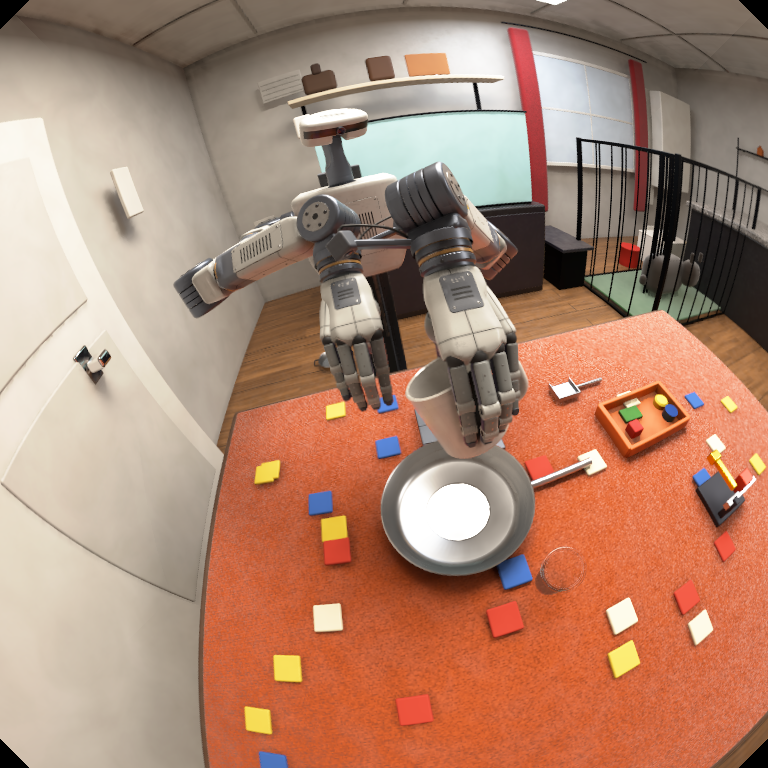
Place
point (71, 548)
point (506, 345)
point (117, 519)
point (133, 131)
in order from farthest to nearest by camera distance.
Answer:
point (133, 131) > point (117, 519) > point (71, 548) > point (506, 345)

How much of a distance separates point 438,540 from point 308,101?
3.02 metres

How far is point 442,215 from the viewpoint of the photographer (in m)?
0.28

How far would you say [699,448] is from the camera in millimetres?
444

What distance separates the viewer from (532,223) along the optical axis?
2.02 meters

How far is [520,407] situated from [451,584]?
0.41 metres

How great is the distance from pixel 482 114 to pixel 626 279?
2045 mm

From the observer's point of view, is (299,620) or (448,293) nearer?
(448,293)

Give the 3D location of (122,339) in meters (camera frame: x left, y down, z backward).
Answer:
(1.111, -0.189, -1.006)

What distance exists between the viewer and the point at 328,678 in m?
0.33

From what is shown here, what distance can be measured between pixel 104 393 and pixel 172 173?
1871mm

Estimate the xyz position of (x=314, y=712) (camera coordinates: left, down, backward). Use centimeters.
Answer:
(10.8, 50.8, -28.7)

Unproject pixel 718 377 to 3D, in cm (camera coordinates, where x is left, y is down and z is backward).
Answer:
(-98.0, -1.9, -54.6)

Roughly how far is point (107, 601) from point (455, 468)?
117.5 centimetres

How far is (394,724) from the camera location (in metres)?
0.26

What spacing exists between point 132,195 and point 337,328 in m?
1.71

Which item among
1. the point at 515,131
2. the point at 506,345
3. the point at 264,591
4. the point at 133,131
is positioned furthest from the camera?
the point at 515,131

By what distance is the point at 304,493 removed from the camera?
613 mm

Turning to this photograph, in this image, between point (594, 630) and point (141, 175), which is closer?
point (594, 630)

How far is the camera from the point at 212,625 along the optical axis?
40.8cm

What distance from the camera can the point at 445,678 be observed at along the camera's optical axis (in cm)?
31.2

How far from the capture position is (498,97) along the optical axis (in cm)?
215.4

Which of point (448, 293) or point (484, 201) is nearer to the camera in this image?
point (448, 293)
